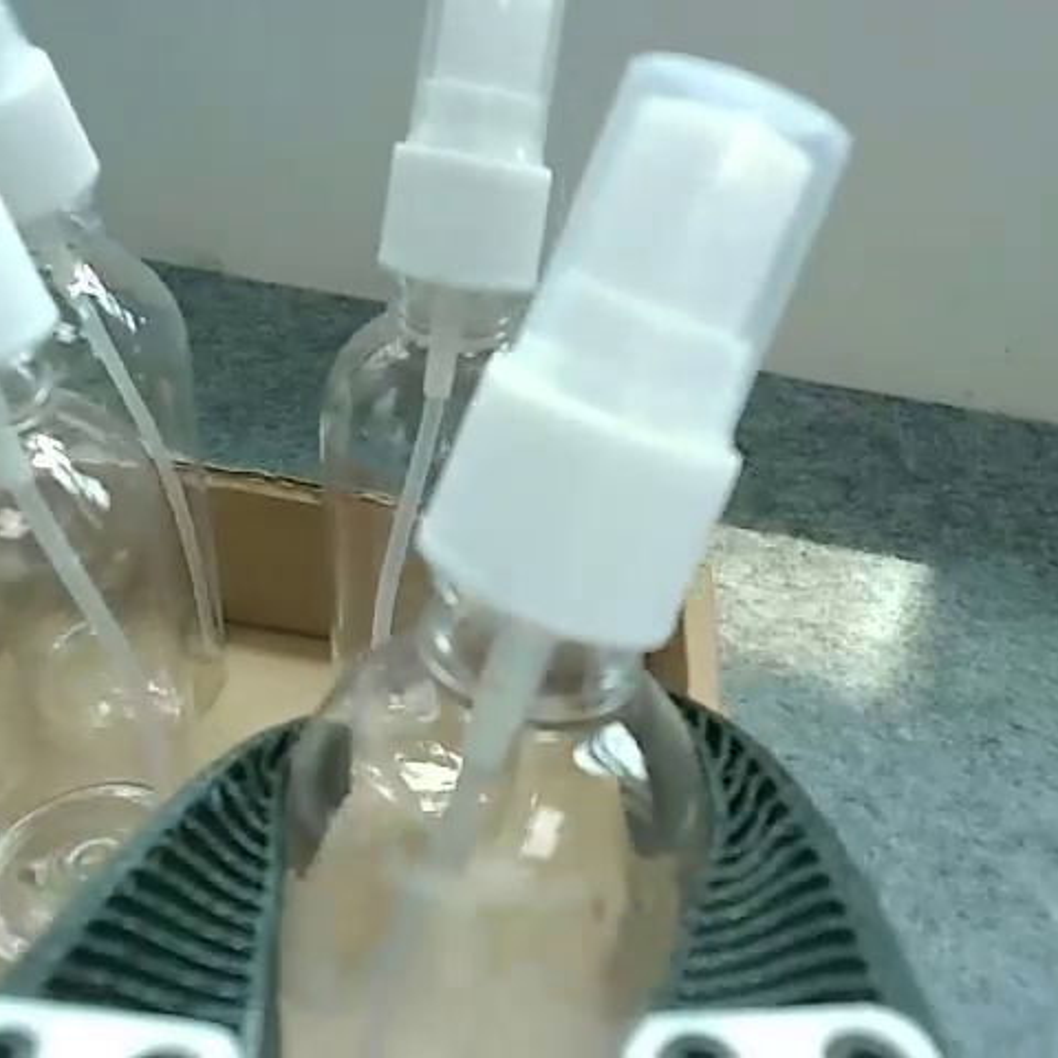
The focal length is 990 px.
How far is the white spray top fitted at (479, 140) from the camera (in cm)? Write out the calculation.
Actual size ≈ 1.7 cm
Opposite edges: (411, 131), (542, 149)
Size in pixels = sqrt((542 - 411)^2 + (149 - 131)^2) = 132 px
Distance = focal length * actual size / size in pixels = 990 * 1.7 / 132 = 12.8 cm
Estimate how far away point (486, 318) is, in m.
0.138
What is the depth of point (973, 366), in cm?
34.3
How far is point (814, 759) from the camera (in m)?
0.218
